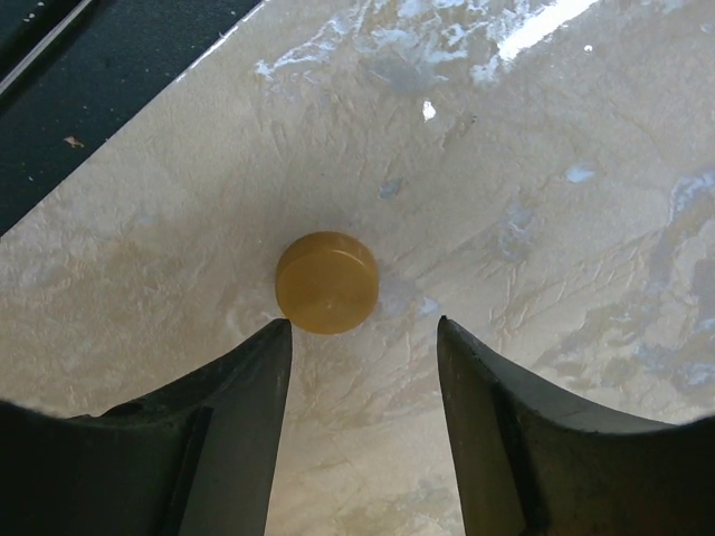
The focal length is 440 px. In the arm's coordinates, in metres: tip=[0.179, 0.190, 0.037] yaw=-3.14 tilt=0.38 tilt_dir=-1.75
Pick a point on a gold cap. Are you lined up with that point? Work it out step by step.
Gold cap: at (326, 274)
Where the gripper would land: (359, 294)
Gap right in the image ~ -0.012 m
Gap up in the image ~ 0.009 m
Image right, in the arm's axes = (cos(yaw), sin(yaw)) = (cos(-3.14), sin(-3.14)) = (-1.000, -0.002)
Image up, in the arm's axes = (-sin(yaw), cos(yaw)) = (0.002, -1.000)
Move = gap right * image right + gap up * image up = -0.012 * (-1.000, -0.002) + 0.009 * (0.002, -1.000) = (0.012, -0.009) m
Target = tip + move = (0.179, 0.190) + (0.012, -0.009) = (0.191, 0.181) m
Distance to move = sqrt(0.012**2 + (-0.009)**2) = 0.015 m
Lined up (within 0.02 m)? 0.015 < 0.02, so yes
